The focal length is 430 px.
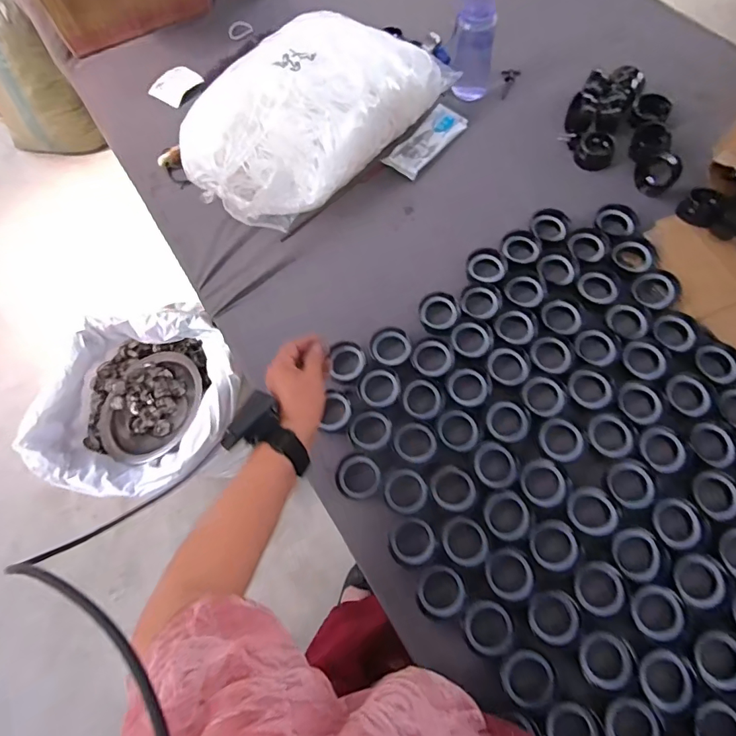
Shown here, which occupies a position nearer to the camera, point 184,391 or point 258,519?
point 258,519

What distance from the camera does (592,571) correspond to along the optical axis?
576 mm

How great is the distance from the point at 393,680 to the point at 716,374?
0.70 metres

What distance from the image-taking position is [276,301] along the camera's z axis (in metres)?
0.83

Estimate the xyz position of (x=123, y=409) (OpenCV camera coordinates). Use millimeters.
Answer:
(-688, 117, 1213)

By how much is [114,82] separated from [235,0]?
0.47 meters

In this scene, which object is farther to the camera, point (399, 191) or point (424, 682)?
point (399, 191)

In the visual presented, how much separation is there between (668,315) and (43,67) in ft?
7.70

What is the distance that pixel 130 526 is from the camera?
1.38 meters

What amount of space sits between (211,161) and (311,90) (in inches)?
8.56

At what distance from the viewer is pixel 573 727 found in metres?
0.51

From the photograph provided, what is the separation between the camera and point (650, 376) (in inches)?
27.55

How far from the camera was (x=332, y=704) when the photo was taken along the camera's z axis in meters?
0.25

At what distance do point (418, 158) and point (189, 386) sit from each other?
33.71 inches

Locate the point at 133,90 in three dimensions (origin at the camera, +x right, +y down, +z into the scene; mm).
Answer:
(-559, -662, 1019)

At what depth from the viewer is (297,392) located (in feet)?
1.62

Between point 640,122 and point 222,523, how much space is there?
1029 millimetres

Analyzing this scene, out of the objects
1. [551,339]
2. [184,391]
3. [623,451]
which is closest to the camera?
[623,451]

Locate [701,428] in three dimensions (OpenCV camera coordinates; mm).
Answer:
(498, 90, 643)

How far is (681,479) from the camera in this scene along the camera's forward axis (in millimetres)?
614

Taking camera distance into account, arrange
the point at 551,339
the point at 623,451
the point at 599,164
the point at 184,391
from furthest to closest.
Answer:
1. the point at 184,391
2. the point at 599,164
3. the point at 551,339
4. the point at 623,451

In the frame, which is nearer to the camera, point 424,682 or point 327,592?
point 424,682

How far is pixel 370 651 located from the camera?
602 mm
